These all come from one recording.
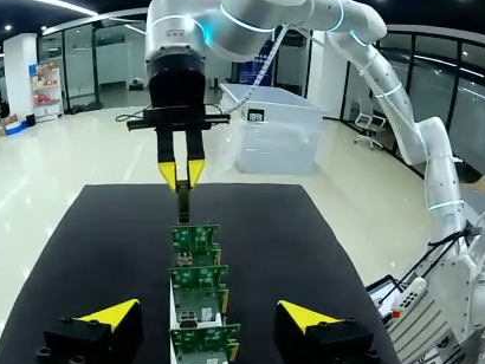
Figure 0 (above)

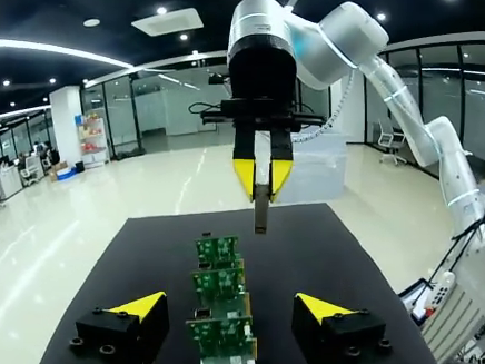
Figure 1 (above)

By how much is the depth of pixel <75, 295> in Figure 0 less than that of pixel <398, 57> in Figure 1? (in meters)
3.43

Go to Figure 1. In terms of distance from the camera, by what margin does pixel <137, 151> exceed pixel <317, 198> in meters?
2.65

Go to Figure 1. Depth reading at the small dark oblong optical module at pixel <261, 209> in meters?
0.21

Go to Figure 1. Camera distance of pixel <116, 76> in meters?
5.00

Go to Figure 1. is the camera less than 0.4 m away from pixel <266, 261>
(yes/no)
no

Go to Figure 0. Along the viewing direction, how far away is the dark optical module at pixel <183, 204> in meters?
0.30

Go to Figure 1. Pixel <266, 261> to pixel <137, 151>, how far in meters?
5.56

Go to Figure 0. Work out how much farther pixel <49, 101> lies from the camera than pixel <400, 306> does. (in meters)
3.62

